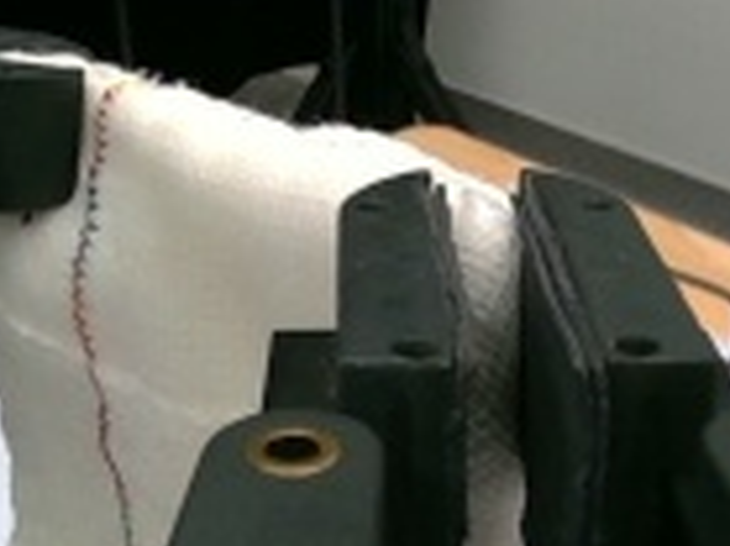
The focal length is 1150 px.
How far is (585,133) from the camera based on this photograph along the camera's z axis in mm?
1808

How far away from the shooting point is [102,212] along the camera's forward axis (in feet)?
0.586

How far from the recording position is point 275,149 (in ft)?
0.510

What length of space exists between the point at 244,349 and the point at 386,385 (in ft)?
0.298

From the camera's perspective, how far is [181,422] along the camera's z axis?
0.593ft

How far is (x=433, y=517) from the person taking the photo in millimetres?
81

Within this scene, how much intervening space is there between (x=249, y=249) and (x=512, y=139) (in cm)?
179.1

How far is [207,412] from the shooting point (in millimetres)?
176

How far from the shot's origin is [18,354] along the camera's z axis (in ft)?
0.652

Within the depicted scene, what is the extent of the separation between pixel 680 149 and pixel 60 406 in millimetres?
1592

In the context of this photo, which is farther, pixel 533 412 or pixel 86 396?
pixel 86 396

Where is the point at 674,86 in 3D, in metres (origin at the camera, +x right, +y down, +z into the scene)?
(0.454, -0.274, 1.652)

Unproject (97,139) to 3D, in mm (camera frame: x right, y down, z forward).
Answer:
(-42, -21, 177)

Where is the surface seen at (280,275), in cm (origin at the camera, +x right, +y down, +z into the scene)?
(-1.1, 0.0, 15.6)

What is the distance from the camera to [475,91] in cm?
195.1

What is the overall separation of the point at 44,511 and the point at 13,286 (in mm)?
46

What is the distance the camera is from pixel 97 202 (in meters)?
0.179

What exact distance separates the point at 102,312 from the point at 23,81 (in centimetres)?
3.9

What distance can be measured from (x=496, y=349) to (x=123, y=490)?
108mm

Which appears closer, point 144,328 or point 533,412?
point 533,412
